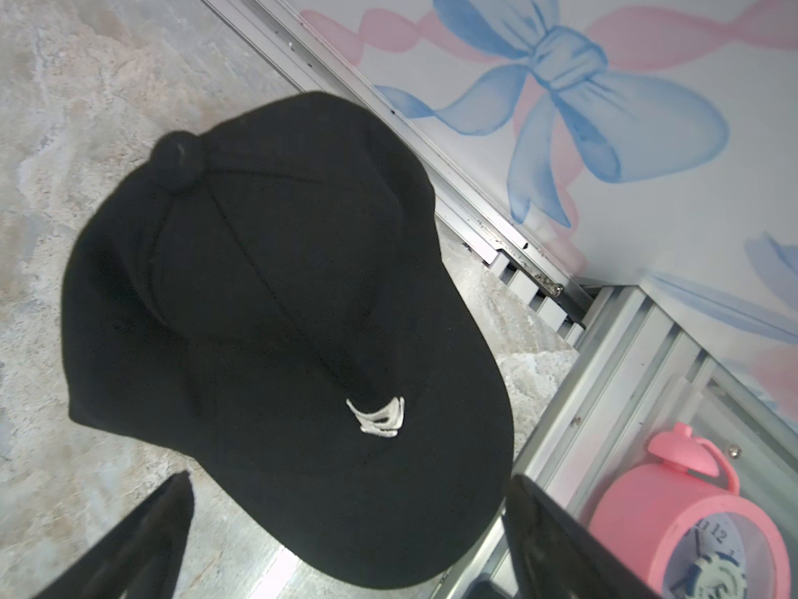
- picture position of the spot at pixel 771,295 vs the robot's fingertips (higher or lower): higher
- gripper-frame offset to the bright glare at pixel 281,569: left 4 cm, down 14 cm, forward 5 cm
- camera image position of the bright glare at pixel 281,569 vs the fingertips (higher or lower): lower
